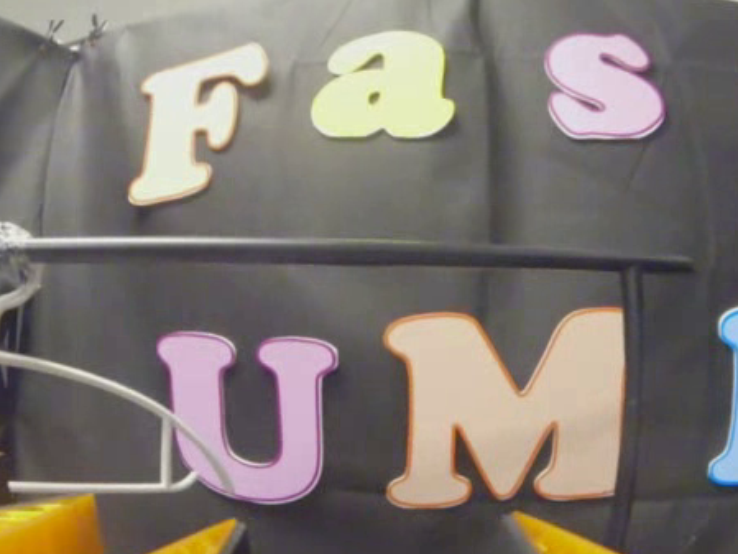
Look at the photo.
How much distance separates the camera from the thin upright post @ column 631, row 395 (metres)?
Its depth is about 0.347 metres.

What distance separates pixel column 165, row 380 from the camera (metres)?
That's 0.759 metres.

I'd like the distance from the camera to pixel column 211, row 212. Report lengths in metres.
Around 0.823 metres.

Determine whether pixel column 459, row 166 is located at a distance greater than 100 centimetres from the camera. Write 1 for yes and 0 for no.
0

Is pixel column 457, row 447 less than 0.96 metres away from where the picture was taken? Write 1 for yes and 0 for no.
1

